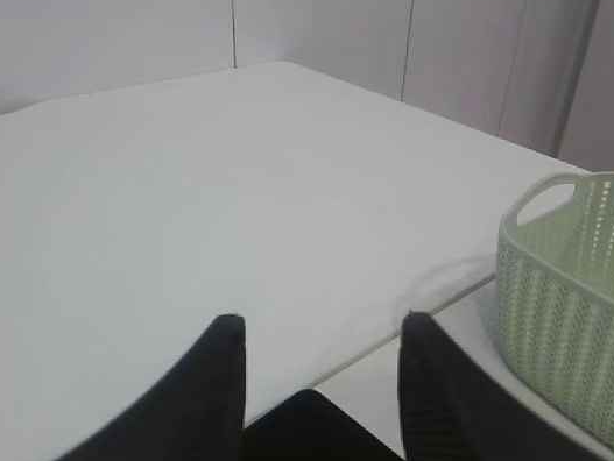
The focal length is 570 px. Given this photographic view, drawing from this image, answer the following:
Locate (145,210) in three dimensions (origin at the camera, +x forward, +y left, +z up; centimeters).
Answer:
(51.6, 14.5, 1.8)

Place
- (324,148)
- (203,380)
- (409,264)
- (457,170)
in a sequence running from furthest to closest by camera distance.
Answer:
(324,148) > (457,170) > (409,264) > (203,380)

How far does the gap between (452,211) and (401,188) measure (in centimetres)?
6.1

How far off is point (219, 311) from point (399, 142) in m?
0.35

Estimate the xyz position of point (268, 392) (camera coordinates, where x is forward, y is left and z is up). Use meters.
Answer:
(0.338, 0.022, -0.094)

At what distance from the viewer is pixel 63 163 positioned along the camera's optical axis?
592mm

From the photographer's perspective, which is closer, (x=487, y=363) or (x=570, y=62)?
(x=487, y=363)

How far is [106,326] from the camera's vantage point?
384mm

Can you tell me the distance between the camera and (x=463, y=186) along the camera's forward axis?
22.50 inches

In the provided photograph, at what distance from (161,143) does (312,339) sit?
1.169 ft

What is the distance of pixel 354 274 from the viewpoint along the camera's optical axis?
17.28 inches

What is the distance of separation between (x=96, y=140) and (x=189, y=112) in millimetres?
130

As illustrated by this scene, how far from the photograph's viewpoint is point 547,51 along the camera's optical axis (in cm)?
148.0

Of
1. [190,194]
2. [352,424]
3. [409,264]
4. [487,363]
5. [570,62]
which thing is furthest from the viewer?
[570,62]

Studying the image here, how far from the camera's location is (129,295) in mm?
413

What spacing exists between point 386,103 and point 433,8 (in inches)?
18.10

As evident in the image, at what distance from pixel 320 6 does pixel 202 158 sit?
476 millimetres

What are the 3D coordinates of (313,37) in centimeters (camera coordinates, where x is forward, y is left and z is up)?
(97.4, -1.2, 33.2)

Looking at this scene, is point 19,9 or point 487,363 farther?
point 19,9

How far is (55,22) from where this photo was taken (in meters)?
0.71

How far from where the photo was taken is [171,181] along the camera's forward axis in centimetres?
56.6

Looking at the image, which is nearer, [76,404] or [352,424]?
[352,424]

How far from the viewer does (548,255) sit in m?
0.38
